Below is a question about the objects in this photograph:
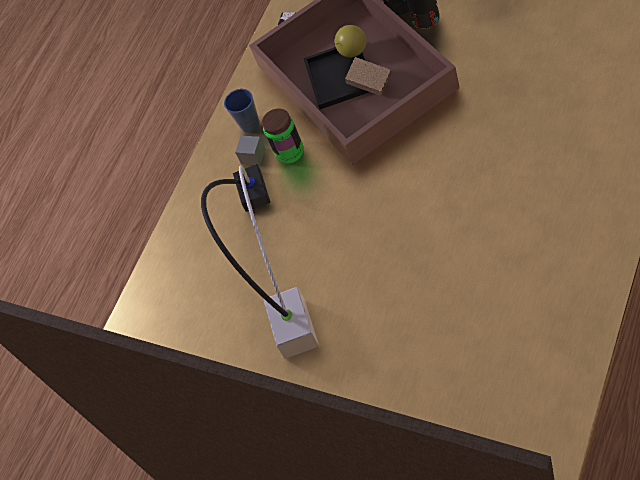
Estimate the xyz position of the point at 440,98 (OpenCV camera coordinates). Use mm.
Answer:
(267, -314, 2362)

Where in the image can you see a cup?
[242,109]

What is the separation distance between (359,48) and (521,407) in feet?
3.03

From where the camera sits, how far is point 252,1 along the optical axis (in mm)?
3547

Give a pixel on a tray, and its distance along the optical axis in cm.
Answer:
(331, 77), 247.5 cm

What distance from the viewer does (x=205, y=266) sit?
2294mm

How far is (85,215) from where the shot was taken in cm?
324.6

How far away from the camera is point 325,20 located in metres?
2.57

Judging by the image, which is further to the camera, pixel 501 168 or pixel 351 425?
pixel 501 168

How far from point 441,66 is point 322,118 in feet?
0.95

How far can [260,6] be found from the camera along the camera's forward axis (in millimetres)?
3527

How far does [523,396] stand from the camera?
1975 millimetres

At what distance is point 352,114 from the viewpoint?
2.41 m

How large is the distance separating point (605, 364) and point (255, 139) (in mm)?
910

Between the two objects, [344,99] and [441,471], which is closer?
[441,471]

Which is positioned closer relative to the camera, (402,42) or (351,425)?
(351,425)

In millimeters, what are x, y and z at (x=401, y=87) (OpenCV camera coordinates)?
(185, -346, 2414)

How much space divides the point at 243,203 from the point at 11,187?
1.34 meters

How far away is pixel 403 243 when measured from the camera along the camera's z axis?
2.21 m
